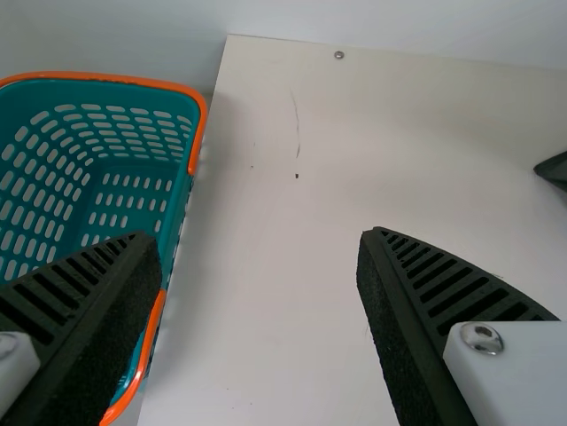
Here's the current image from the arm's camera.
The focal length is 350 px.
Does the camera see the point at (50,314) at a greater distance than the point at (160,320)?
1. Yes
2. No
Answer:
2
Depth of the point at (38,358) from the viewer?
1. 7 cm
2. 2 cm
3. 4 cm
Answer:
1
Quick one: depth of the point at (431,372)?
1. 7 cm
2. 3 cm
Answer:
1
